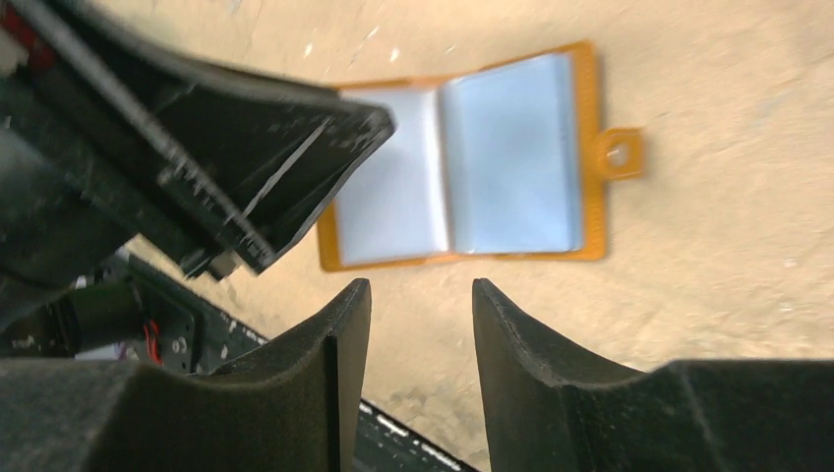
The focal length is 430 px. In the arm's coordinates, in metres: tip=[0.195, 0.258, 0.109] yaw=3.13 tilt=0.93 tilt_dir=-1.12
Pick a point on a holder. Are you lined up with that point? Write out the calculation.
Holder: pixel (472, 162)
Going straight down, the gripper lands at: (509, 257)
Gap right in the picture ≈ -0.020 m
Gap up in the picture ≈ 0.050 m
Picture right, in the arm's axes = (cos(yaw), sin(yaw)) = (cos(3.13), sin(3.13)) = (-1.000, 0.012)
Picture up, in the arm's axes = (-sin(yaw), cos(yaw)) = (-0.012, -1.000)
Move = gap right · picture right + gap up · picture up = -0.020 · (-1.000, 0.012) + 0.050 · (-0.012, -1.000) = (0.019, -0.050) m
Goal = tip + move = (0.195, 0.258) + (0.019, -0.050) = (0.214, 0.208) m
Length of the move = √(0.019² + (-0.050)²) = 0.053 m
Lined up (within 0.02 m)? 0.053 ≥ 0.02, so no
